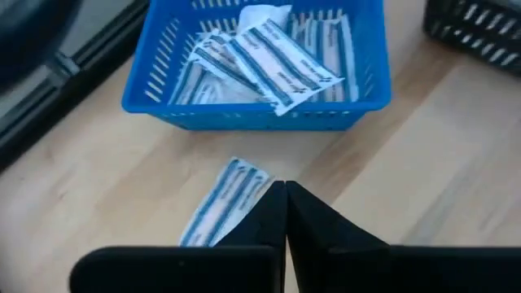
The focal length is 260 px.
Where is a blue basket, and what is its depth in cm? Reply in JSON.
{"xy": [180, 19], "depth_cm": 20.2}
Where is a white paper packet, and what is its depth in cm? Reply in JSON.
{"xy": [279, 66], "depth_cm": 16.4}
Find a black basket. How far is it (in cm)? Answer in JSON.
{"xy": [475, 24], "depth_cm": 16.1}
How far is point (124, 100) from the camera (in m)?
0.163
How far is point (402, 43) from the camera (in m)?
0.203
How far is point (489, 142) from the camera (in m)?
0.167
